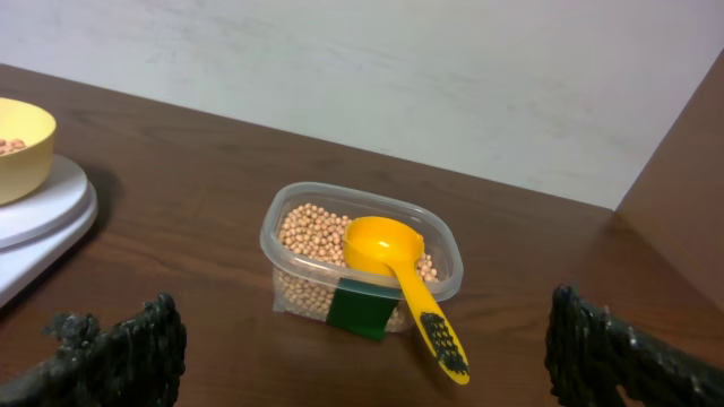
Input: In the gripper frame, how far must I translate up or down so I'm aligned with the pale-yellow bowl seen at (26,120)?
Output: Target offset 0.7 cm up.
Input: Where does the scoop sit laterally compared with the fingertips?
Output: That's 1.9 cm right.
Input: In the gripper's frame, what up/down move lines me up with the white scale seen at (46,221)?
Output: The gripper should go 5.5 cm down.
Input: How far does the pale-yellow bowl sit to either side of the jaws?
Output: Looks like 27.9 cm left.
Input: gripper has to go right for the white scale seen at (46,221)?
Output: no
